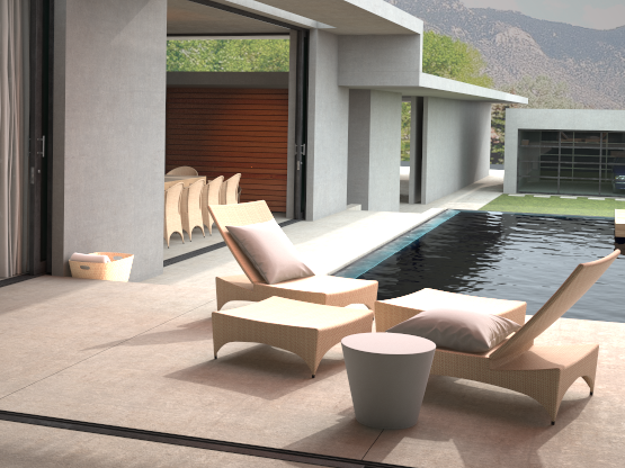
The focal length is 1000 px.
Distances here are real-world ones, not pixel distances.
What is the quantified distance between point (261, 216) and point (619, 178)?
26245 millimetres

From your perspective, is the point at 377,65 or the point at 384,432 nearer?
the point at 384,432

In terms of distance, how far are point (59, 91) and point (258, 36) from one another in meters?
10.1

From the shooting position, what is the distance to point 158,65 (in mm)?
10735

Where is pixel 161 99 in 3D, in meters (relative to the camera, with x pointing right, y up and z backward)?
(-1.67, 1.49, -10.87)

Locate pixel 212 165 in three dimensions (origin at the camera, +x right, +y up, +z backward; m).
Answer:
(-2.25, 1.53, -22.21)

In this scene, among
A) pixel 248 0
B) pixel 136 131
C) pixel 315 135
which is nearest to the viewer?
pixel 136 131

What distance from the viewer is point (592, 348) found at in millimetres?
5647

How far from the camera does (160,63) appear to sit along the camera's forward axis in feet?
35.4

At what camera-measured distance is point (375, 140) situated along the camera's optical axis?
70.0ft

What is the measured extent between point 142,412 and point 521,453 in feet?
6.14

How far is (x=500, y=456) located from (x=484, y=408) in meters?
0.73

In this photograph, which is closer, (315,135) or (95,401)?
(95,401)

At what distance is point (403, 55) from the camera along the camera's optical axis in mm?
17674

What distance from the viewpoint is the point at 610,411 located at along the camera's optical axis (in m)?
5.47

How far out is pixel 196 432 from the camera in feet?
15.9

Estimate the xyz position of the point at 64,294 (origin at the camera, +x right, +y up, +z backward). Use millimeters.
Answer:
(-2065, -502, -8247)

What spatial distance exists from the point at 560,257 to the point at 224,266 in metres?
4.59

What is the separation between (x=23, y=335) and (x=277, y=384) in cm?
202

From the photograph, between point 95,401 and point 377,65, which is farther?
point 377,65

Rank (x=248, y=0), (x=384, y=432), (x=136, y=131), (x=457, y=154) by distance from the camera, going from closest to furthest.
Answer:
(x=384, y=432) → (x=136, y=131) → (x=248, y=0) → (x=457, y=154)

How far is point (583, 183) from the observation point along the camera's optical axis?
32.5 meters

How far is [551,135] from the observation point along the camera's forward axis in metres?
32.6
